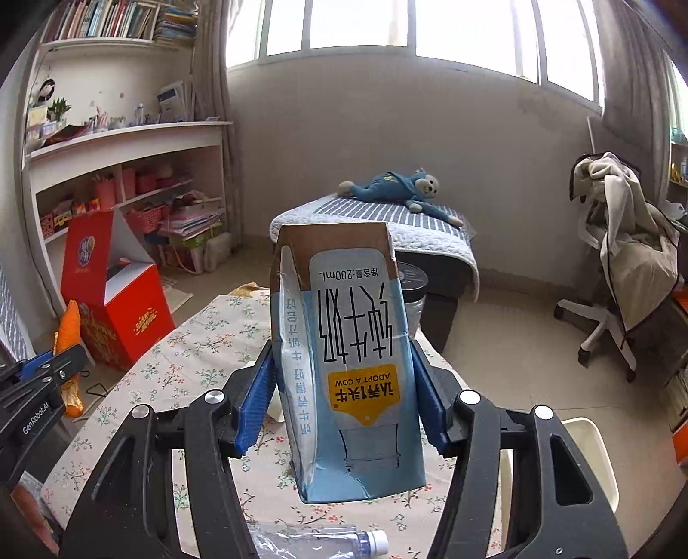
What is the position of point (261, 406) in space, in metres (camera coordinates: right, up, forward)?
(-0.030, -0.045, 0.084)

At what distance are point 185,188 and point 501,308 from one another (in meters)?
1.724

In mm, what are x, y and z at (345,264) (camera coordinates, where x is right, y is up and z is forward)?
(0, 7, 108)

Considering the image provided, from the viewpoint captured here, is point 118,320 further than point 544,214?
No

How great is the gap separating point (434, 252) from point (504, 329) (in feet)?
1.948

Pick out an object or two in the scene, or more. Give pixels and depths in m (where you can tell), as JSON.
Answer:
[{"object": "milk carton", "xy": [348, 366], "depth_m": 0.096}, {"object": "crushed clear bottle", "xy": [318, 542]}]

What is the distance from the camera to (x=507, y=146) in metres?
0.898

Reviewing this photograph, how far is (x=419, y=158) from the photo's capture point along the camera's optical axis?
1.044m

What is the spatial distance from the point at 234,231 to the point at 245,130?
0.558 metres

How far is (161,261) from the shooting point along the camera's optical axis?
4.099 feet

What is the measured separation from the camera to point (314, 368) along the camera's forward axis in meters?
0.097

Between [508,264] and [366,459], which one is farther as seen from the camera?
[508,264]

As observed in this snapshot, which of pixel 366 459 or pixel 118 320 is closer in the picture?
pixel 366 459

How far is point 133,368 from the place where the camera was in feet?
1.160

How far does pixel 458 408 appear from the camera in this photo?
71 millimetres

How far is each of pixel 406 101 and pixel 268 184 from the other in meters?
0.791

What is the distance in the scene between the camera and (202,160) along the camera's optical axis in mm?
1153

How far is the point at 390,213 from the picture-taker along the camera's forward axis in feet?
2.565
